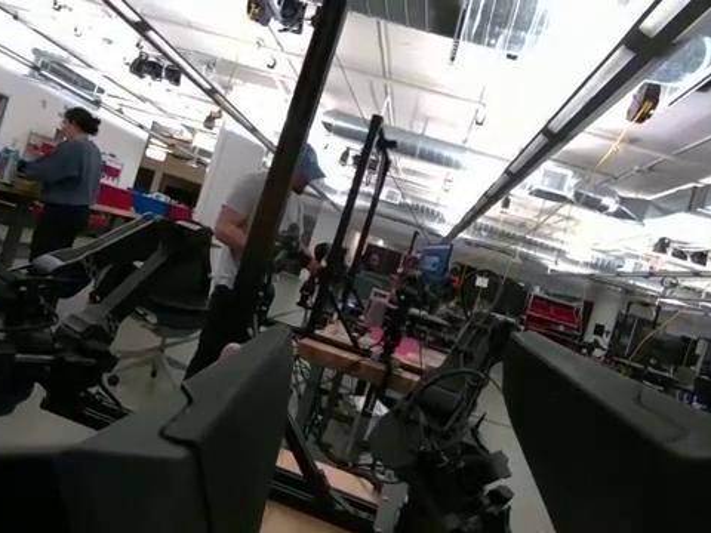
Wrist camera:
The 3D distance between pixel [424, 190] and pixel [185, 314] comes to 332 centimeters.
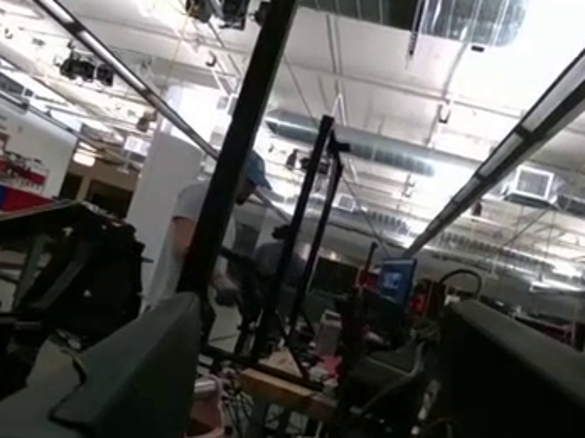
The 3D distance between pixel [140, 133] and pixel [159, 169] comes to 46 centimeters.
